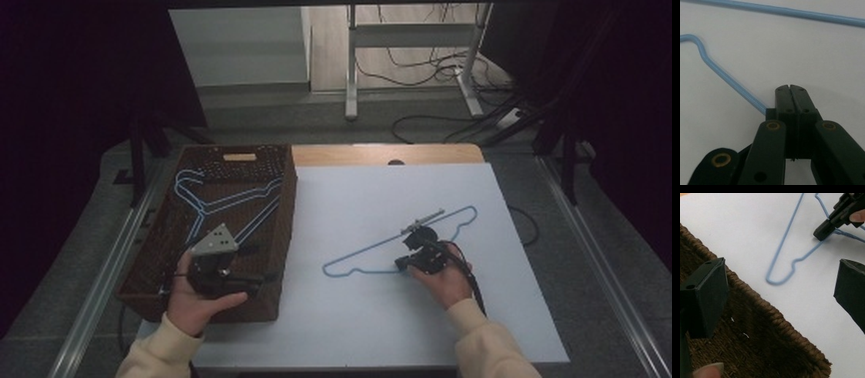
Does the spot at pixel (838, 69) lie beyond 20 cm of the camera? no
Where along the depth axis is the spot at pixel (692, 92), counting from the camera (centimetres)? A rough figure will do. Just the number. 13
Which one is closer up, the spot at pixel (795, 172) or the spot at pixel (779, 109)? spot at pixel (779, 109)
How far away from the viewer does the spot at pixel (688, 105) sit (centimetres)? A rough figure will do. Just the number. 13
